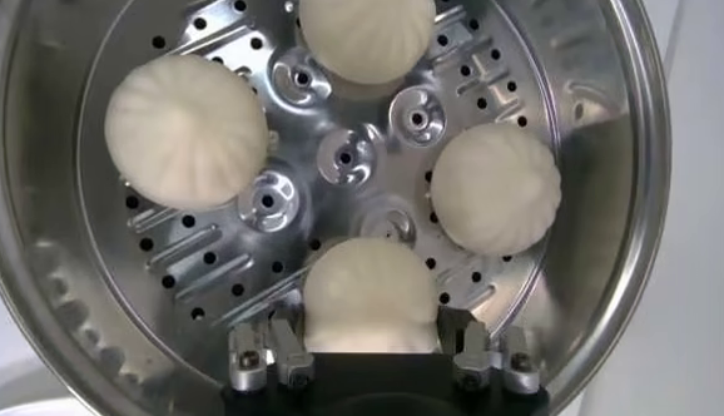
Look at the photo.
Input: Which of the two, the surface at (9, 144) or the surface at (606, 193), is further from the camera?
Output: the surface at (606, 193)
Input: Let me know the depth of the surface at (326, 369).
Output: 15.6 centimetres
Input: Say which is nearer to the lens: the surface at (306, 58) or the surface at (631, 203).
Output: the surface at (631, 203)
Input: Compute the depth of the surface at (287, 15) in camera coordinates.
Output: 23.6 centimetres
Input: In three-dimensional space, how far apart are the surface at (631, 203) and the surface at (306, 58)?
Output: 18.7 centimetres
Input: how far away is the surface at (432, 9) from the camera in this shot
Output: 22.4 centimetres
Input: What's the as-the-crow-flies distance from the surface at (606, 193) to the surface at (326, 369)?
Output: 16.8 centimetres
